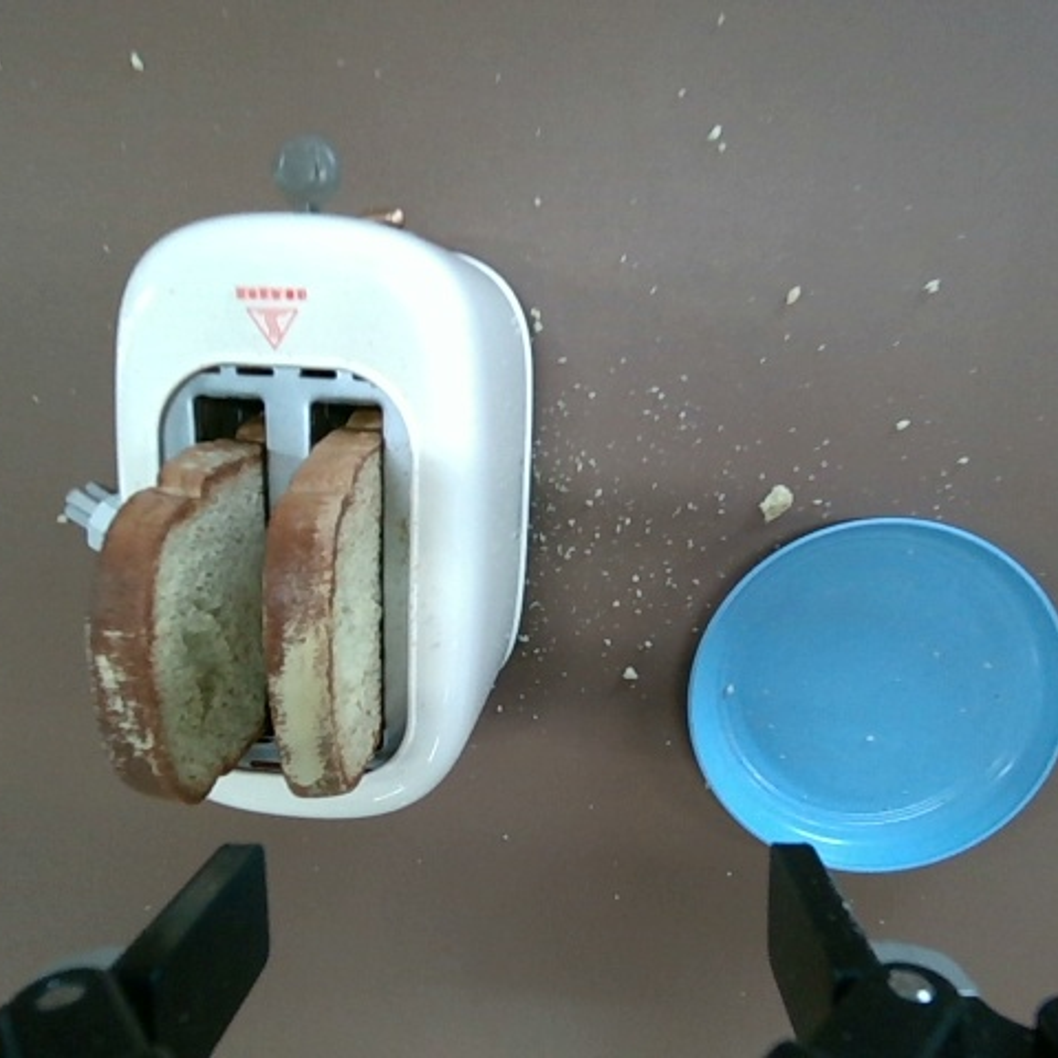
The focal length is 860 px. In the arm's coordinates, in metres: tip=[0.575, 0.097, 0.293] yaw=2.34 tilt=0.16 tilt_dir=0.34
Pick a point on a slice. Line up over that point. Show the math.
Slice: pixel (177, 607)
Where the gripper would land: (592, 521)
Error right in the image ≈ -0.111 m
Error up in the image ≈ 0.023 m (as if seen from straight overhead; perspective puts the point's pixel below the landing spot)
Image right, in the arm's axes = (cos(yaw), sin(yaw)) = (cos(2.34), sin(2.34)) = (-0.696, 0.718)
Image up, in the arm's axes = (-sin(yaw), cos(yaw)) = (-0.718, -0.696)
Move = error right · image right + error up · image up = -0.111 · (-0.696, 0.718) + 0.023 · (-0.718, -0.696) = (0.061, -0.096) m
Goal = tip + move = (0.575, 0.097) + (0.061, -0.096) = (0.636, 0.001) m
Length of the move = √(0.061² + (-0.096)²) = 0.114 m
Already lined up (within 0.02 m)? 0.114 ≥ 0.02, so no
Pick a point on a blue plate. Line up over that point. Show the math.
Blue plate: pixel (882, 684)
Where the gripper would land: (592, 521)
Error right in the image ≈ 0.156 m
Error up in the image ≈ -0.091 m
Image right, in the arm's axes = (cos(yaw), sin(yaw)) = (cos(2.34), sin(2.34)) = (-0.696, 0.718)
Image up, in the arm's axes = (-sin(yaw), cos(yaw)) = (-0.718, -0.696)
Move = error right · image right + error up · image up = 0.156 · (-0.696, 0.718) + (-0.091) · (-0.718, -0.696) = (-0.043, 0.175) m
Goal = tip + move = (0.575, 0.097) + (-0.043, 0.175) = (0.532, 0.272) m
Length of the move = √((-0.043)² + 0.175²) = 0.180 m
Already lined up (within 0.02 m)? 0.180 ≥ 0.02, so no
